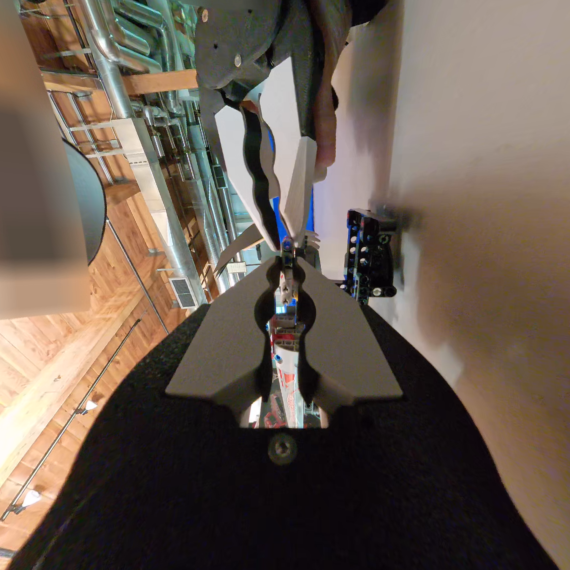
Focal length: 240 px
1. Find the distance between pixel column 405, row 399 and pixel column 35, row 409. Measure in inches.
About 128.1 in apart.
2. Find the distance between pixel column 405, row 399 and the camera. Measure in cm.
I'd estimate 6.4 cm.
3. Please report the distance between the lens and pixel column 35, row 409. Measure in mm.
Estimated at 2138 mm.
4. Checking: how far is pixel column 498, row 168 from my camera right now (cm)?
Approximately 7.4 cm.
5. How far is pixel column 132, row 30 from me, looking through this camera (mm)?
Its depth is about 3171 mm.
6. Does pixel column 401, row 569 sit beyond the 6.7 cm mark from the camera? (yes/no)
no
